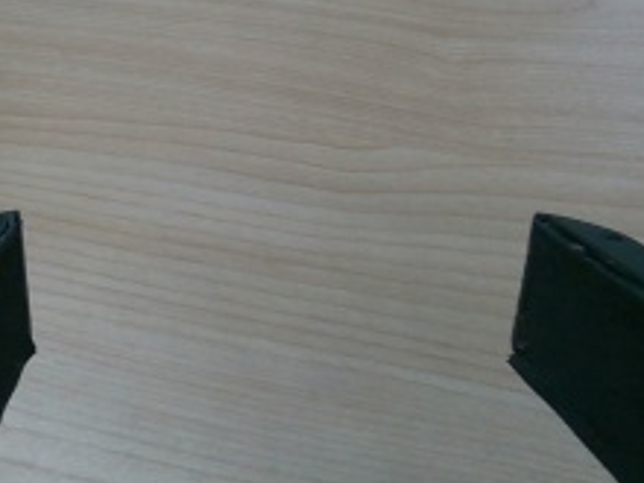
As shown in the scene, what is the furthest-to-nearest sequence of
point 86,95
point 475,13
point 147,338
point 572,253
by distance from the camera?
point 475,13 > point 86,95 > point 147,338 > point 572,253

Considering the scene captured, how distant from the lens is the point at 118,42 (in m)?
0.244

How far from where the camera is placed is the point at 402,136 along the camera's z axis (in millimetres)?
211

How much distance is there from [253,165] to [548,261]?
0.407 ft

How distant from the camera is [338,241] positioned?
0.609 feet

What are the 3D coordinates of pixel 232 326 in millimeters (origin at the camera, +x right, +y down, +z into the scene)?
(-24, 22, 168)

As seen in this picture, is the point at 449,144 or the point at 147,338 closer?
the point at 147,338

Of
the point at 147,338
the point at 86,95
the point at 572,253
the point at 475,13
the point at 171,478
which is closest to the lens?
the point at 572,253

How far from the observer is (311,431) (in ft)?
0.500

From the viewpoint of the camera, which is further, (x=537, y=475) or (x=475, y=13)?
(x=475, y=13)

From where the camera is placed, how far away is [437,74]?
23.0 centimetres

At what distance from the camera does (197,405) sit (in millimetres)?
155

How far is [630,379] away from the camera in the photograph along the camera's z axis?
0.082 m

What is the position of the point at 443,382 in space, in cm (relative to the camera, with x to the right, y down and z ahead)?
(2.8, 3.3, 16.1)

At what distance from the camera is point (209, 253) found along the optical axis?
18.3 centimetres

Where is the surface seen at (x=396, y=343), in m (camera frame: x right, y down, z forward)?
(0.018, 0.025, 0.167)

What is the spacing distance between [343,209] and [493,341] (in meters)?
0.055

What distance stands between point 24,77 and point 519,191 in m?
0.183

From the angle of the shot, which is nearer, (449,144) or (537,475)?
(537,475)

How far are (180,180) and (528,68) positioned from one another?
4.98 inches

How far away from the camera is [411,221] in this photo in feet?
0.624

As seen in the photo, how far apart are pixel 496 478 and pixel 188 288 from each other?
8.7 centimetres

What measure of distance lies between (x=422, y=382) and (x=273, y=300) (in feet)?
0.141
